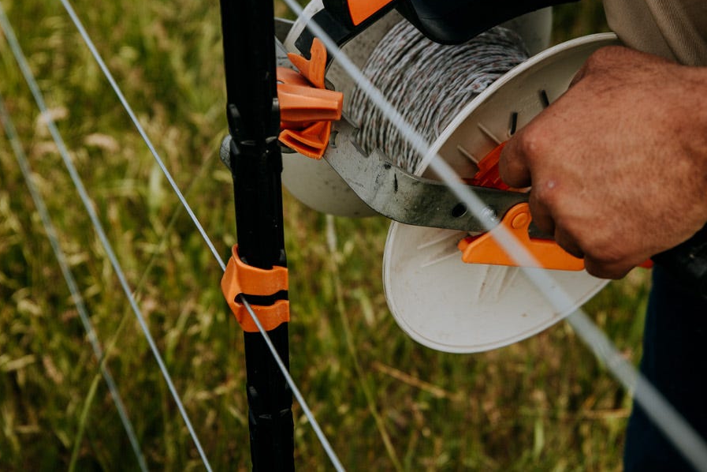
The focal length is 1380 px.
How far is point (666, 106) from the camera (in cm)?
65.2
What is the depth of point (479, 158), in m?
0.811
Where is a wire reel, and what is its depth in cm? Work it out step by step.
Location: (435, 252)
Opposite edges: (450, 351), (511, 22)
Size in the image = √((511 − 450)² + (351 − 22)²) = 335 px
Real size ≈ 20.5 cm
Depth = focal length × real size ÷ size in the image = 1380 × 20.5 ÷ 335 = 84.4 cm
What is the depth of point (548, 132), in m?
0.680
